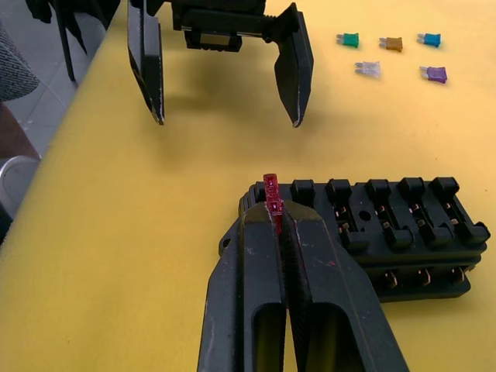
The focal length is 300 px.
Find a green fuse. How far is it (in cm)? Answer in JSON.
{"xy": [345, 39], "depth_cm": 28.3}
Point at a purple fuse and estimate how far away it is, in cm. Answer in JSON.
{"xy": [436, 74], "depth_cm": 26.0}
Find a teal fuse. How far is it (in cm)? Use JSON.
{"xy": [429, 39], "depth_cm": 29.6}
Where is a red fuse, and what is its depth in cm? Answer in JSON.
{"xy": [271, 181], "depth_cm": 12.2}
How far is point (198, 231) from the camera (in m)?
0.148
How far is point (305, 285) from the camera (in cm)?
6.1
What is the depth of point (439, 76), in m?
0.259
